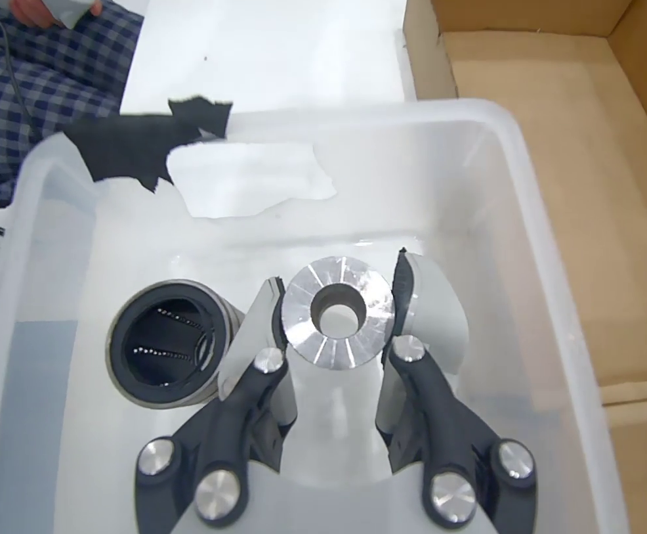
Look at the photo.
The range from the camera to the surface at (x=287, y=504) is 2 inches.
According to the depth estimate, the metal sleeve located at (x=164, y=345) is 5 inches from the camera.
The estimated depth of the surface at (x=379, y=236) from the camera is 8 inches.
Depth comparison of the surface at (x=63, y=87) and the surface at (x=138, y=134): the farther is the surface at (x=63, y=87).
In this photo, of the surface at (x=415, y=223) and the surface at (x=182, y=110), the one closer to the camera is the surface at (x=182, y=110).
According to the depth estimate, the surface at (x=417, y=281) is 4 inches from the camera.
